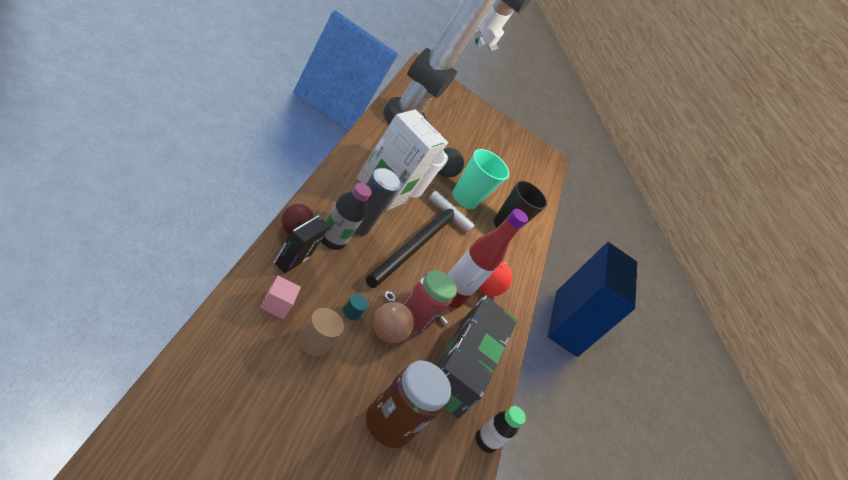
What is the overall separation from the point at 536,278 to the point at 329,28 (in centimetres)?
161.1

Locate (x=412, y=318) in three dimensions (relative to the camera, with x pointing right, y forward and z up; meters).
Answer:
(-0.019, 1.118, -0.128)

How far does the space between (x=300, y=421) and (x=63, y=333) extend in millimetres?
1042

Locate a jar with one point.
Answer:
[430,298]

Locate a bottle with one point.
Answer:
(484, 258)

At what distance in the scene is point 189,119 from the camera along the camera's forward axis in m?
2.45

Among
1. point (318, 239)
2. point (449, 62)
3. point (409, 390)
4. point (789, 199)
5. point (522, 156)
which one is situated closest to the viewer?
point (409, 390)

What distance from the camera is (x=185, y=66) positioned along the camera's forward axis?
8.622 feet

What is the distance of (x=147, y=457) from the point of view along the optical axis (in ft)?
2.70

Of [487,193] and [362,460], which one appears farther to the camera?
[487,193]

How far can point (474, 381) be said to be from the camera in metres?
1.08

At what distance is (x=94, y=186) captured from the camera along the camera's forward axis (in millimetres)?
2046

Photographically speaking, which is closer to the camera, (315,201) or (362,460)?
(362,460)

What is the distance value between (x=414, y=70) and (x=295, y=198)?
43.6cm

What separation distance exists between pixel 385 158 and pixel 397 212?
0.12m

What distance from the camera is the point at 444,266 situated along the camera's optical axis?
4.401 ft

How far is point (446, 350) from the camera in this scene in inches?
46.37

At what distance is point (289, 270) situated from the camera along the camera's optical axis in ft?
3.70

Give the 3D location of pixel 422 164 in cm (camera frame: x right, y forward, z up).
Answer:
(-0.3, 129.7, 14.3)
